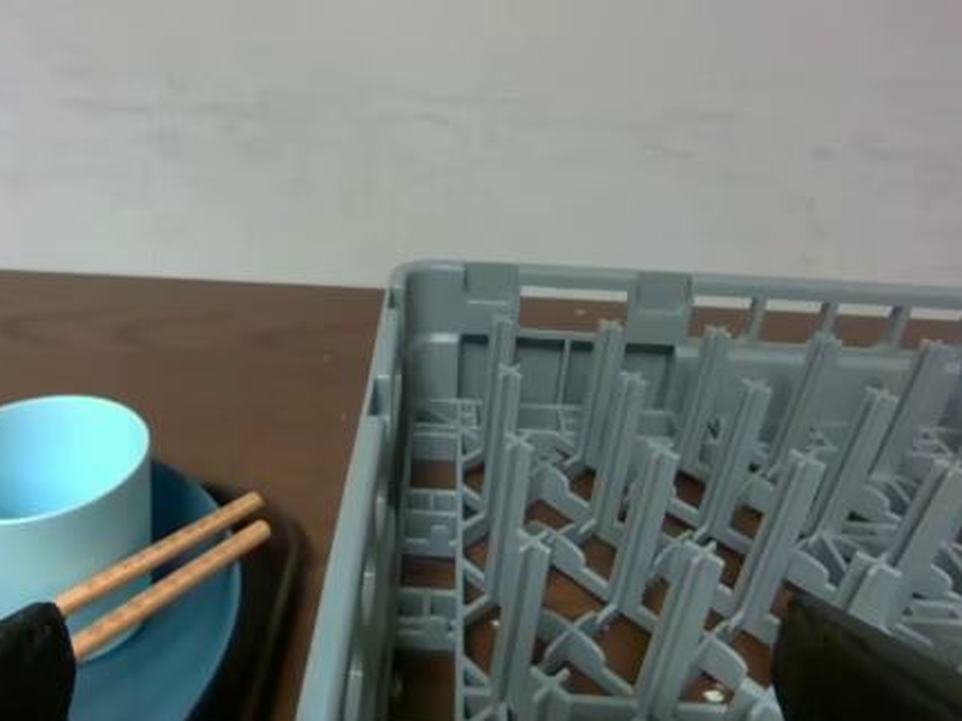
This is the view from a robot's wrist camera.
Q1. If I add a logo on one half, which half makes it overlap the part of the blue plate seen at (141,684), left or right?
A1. Left

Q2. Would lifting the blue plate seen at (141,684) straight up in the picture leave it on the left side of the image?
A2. Yes

